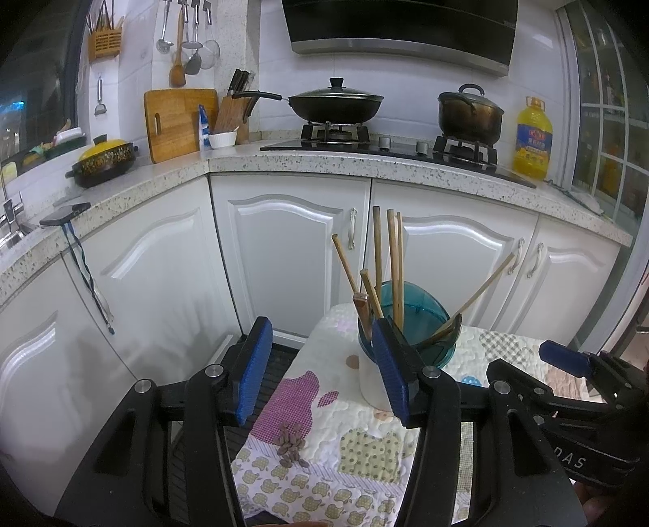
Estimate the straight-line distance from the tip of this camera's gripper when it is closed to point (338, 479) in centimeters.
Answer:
22.8

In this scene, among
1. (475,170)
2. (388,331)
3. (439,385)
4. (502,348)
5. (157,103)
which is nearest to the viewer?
(439,385)

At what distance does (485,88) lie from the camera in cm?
67.9

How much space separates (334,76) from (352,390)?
3.654ft

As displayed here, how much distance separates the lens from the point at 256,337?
0.102 meters

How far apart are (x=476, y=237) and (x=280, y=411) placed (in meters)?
0.551

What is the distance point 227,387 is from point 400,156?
590 millimetres

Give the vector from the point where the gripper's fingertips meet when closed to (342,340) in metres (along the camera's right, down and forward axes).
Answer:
(0.036, 0.091, 0.275)

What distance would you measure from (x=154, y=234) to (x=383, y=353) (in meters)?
0.569

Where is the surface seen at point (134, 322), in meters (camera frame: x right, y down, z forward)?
(-0.422, 0.129, 0.442)

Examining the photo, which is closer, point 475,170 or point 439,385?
point 439,385

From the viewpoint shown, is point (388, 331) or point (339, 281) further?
point (339, 281)

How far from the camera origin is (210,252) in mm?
710

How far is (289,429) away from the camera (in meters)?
0.269

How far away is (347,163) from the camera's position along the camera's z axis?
1.633ft

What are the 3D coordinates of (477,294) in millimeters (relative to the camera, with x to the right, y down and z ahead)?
(174, 32, 240)

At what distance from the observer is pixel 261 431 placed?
264mm

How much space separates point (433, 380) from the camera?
0.070m

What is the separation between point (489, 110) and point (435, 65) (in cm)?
41.7

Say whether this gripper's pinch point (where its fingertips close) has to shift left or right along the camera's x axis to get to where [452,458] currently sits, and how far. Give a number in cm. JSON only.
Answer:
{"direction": "right", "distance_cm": 3.2}

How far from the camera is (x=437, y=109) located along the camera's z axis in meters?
0.809

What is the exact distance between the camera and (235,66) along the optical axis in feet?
2.561

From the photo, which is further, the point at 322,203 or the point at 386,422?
the point at 322,203

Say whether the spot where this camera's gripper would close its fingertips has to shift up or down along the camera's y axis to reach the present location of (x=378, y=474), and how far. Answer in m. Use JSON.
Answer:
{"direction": "down", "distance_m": 0.210}

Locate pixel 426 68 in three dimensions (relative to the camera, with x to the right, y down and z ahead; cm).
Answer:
(43.4, -80.6, 72.0)

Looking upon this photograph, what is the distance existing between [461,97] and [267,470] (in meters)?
0.888

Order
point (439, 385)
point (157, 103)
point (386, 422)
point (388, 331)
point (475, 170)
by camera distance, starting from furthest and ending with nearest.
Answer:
point (157, 103) → point (475, 170) → point (386, 422) → point (388, 331) → point (439, 385)
